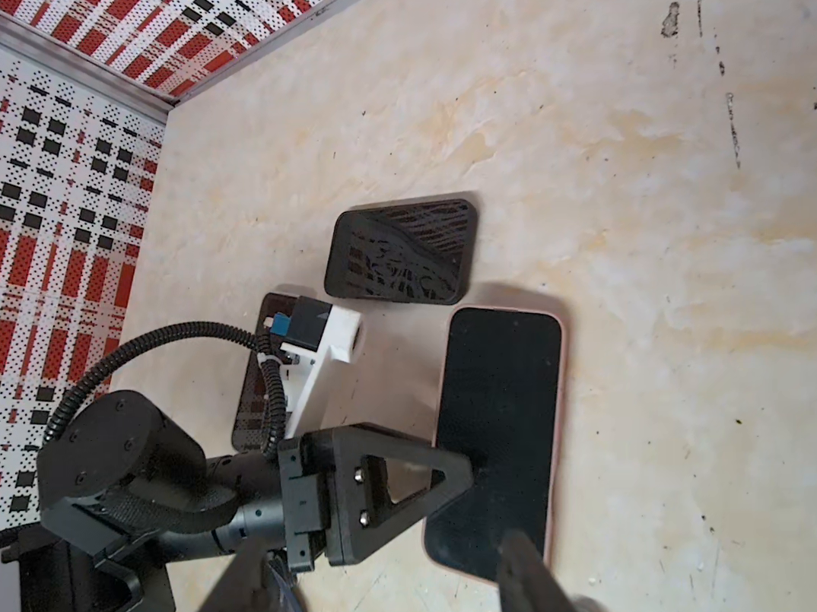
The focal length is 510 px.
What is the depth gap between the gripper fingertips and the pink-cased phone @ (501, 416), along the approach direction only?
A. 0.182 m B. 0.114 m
A
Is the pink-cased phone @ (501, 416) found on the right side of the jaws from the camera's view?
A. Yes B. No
A
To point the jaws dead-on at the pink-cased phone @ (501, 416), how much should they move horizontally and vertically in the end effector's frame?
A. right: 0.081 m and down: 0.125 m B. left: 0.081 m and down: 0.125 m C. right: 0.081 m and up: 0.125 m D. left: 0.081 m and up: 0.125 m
A
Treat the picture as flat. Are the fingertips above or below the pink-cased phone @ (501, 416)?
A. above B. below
B
